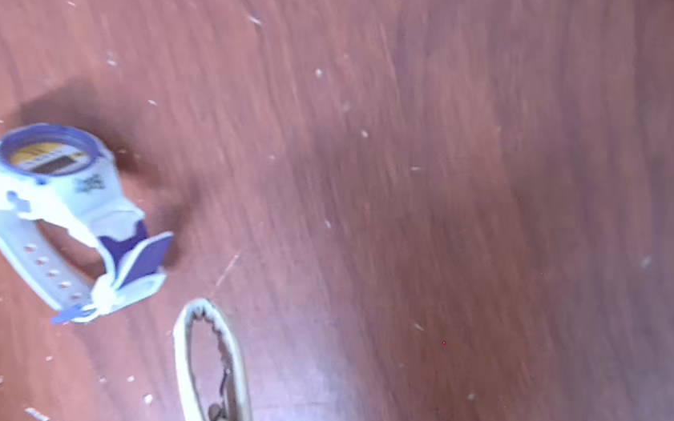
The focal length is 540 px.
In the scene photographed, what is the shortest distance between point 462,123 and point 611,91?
26 mm

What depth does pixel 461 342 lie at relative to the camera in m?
0.125

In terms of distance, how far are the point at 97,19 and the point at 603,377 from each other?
0.475ft

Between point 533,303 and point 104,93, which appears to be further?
point 104,93

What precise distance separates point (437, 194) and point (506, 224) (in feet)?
0.050

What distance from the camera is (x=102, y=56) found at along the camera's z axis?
142 mm

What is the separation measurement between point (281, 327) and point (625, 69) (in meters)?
0.087

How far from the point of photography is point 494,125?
119 millimetres

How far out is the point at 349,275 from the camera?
0.130 m

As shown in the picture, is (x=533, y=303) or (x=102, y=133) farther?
(x=102, y=133)

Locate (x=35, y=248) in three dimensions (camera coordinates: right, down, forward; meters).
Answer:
(-0.089, 0.010, 0.146)

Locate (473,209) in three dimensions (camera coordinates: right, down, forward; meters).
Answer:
(0.028, 0.000, 0.122)

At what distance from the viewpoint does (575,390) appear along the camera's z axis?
120mm

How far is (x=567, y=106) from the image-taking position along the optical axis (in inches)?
4.57

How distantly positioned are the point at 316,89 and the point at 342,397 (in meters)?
0.069

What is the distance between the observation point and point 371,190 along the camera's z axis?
12.7 cm

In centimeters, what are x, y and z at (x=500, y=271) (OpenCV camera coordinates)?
(3.3, 1.3, 12.2)

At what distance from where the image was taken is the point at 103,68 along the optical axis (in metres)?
0.142

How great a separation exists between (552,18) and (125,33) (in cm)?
9.9

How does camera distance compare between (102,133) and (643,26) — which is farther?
(102,133)

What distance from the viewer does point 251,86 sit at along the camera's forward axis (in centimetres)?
13.2
